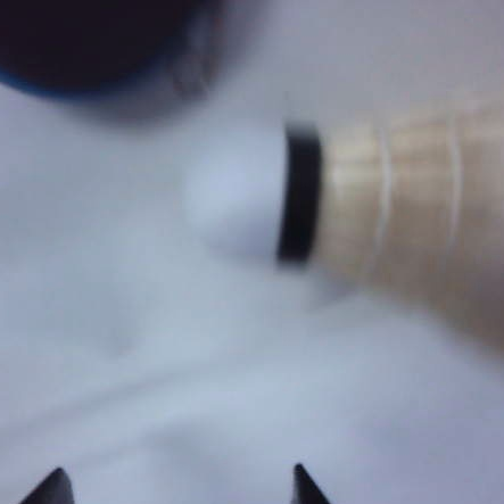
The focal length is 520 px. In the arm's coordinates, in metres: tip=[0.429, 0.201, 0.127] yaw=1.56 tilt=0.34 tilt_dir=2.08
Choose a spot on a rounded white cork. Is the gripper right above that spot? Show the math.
Rounded white cork: at (236, 176)
Where the gripper would land: (156, 365)
Gap right in the image: about 0.019 m
Gap up in the image: about 0.047 m
Image right, in the arm's axes = (cos(yaw), sin(yaw)) = (cos(1.56), sin(1.56)) = (0.011, 1.000)
Image up, in the arm's axes = (-sin(yaw), cos(yaw)) = (-1.000, 0.011)
Move = gap right * image right + gap up * image up = 0.019 * (0.011, 1.000) + 0.047 * (-1.000, 0.011) = (-0.047, 0.020) m
Goal = tip + move = (0.429, 0.201) + (-0.047, 0.020) = (0.382, 0.221) m
Distance to move = sqrt((-0.047)^2 + 0.020^2) = 0.051 m
Lined up (within 0.02 m)? 0.051 >= 0.02, so no
